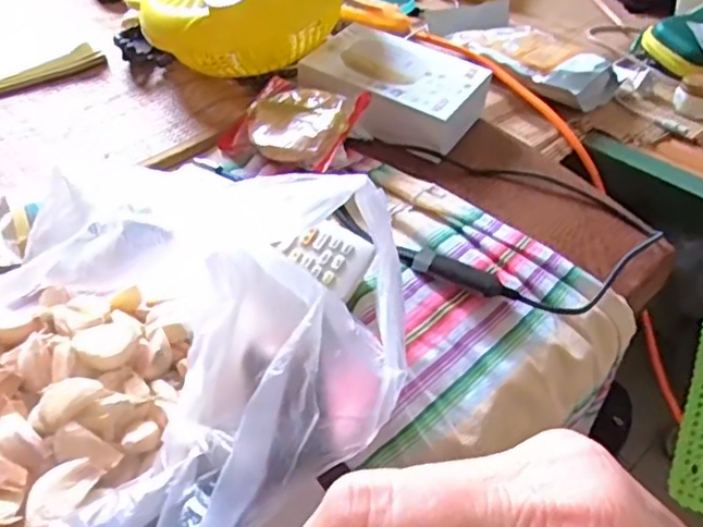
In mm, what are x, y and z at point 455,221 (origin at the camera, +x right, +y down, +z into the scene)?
(72, -29, 471)

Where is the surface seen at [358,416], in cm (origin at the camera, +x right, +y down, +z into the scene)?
(0.2, 4.9, 21.8)

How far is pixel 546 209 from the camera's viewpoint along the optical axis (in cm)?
49.5

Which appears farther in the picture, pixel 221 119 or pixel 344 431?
pixel 221 119

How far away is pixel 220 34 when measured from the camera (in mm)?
523

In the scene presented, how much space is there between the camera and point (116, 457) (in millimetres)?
310

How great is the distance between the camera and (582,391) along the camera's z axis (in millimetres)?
440

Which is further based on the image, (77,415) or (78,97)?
(78,97)

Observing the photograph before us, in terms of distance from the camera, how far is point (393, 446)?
0.357m

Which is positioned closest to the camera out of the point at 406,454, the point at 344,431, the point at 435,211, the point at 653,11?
the point at 344,431

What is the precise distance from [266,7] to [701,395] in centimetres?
42.8

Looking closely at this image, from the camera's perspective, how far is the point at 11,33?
64.8 cm

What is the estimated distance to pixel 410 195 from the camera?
48.6 cm

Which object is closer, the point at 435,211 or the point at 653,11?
the point at 435,211

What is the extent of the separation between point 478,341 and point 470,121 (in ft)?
0.710

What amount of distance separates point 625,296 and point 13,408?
0.376 m

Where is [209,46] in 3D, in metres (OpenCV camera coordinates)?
(-0.112, -0.171, 0.532)

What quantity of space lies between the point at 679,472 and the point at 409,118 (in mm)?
317

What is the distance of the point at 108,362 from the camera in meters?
0.342

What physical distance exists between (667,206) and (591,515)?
0.585 meters

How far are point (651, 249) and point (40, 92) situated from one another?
51.2cm

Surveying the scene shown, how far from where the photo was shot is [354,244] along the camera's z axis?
1.315ft

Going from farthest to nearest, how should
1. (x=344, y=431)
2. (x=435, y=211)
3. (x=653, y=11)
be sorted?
(x=653, y=11) > (x=435, y=211) > (x=344, y=431)
